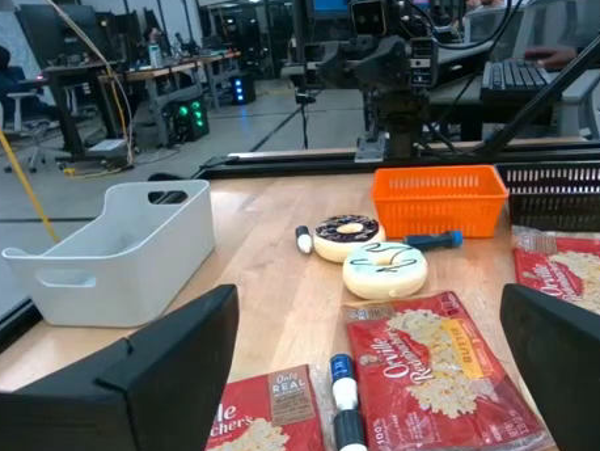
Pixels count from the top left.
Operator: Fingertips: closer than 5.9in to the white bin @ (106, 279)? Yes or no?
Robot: no
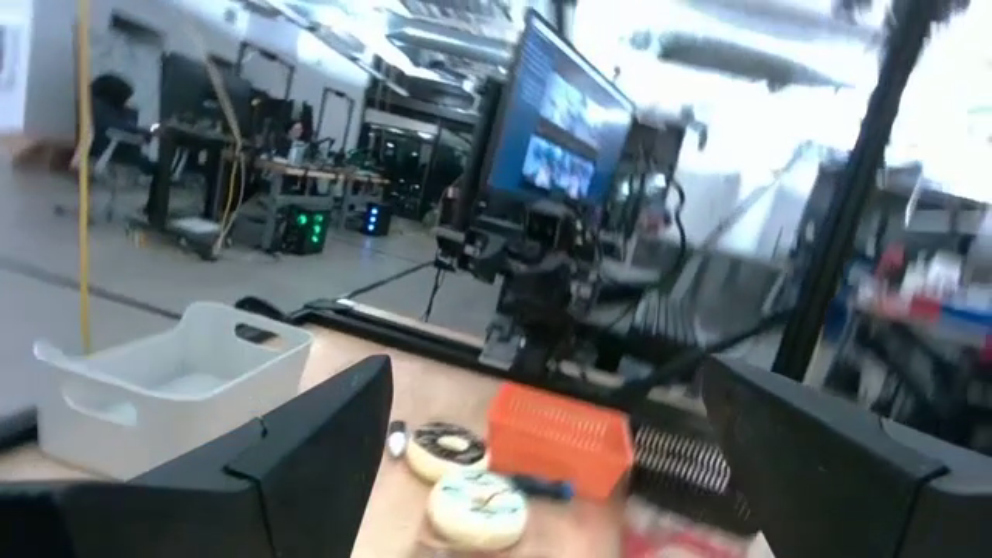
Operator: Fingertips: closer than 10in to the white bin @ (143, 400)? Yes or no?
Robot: no
